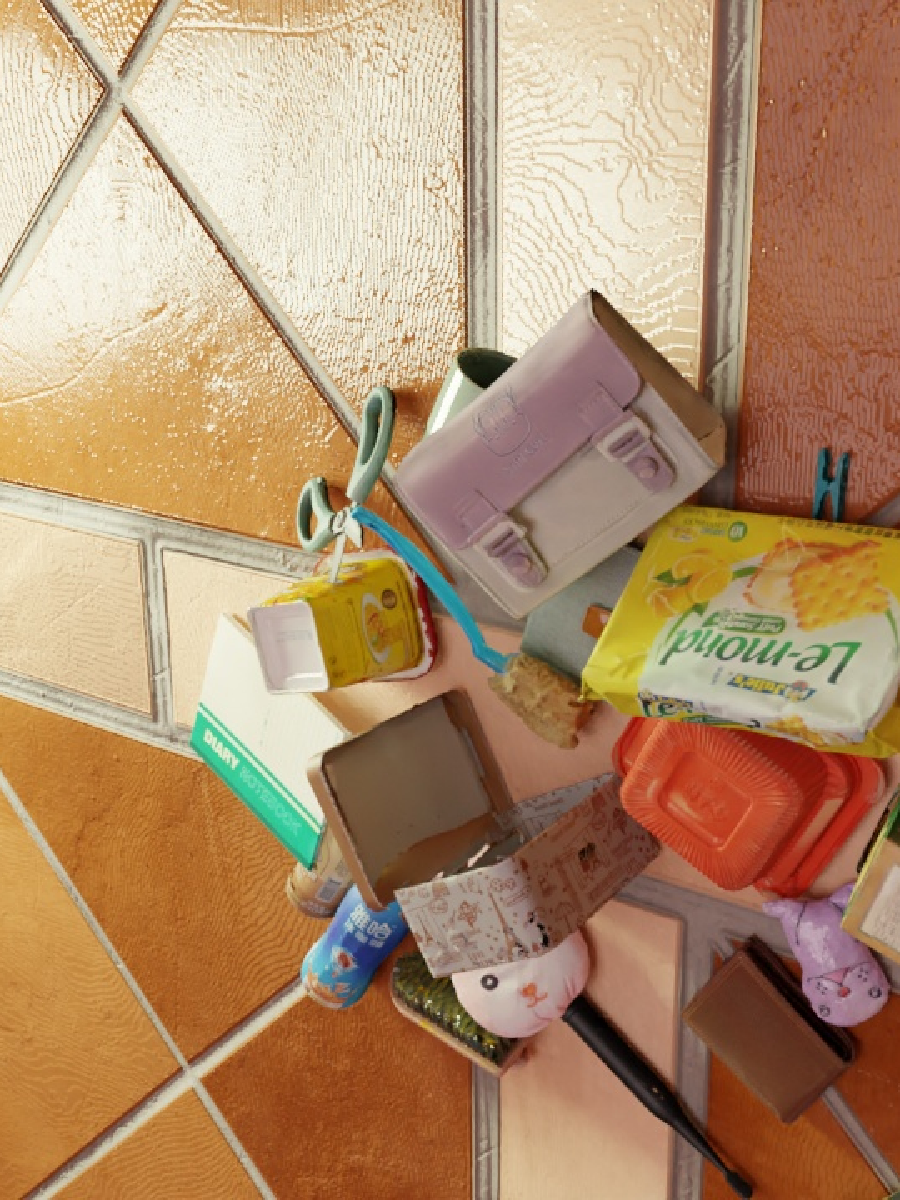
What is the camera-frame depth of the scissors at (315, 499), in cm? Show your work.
Opposite edges: (376, 387), (318, 553)
True size across the line of sight ≈ 14.4 cm
Apparent size = sqrt((376 - 318)^2 + (553 - 387)^2) = 176 px
Focal length ≈ 1530 px
Depth = focal length * true size / apparent size = 1530 * 14.4 / 176 = 125.2 cm
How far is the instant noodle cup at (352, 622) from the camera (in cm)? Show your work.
Opposite edges: (247, 620), (432, 620)
True size across the line of sight ≈ 15.3 cm
Apparent size = 432 - 247 = 185 px
Depth = focal length * true size / apparent size = 1530 * 15.3 / 185 = 126.5 cm
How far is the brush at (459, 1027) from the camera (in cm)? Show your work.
Opposite edges: (391, 967), (511, 1066)
True size across the line of sight ≈ 13.7 cm
Apparent size = sqrt((511 - 391)^2 + (1066 - 967)^2) = 156 px
Depth = focal length * true size / apparent size = 1530 * 13.7 / 156 = 134.4 cm
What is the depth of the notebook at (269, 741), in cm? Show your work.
Opposite edges: (222, 616), (308, 865)
True size across the line of sight ≈ 23.8 cm
Apparent size = sqrt((308 - 222)^2 + (865 - 616)^2) = 263 px
Depth = focal length * true size / apparent size = 1530 * 23.8 / 263 = 138.5 cm
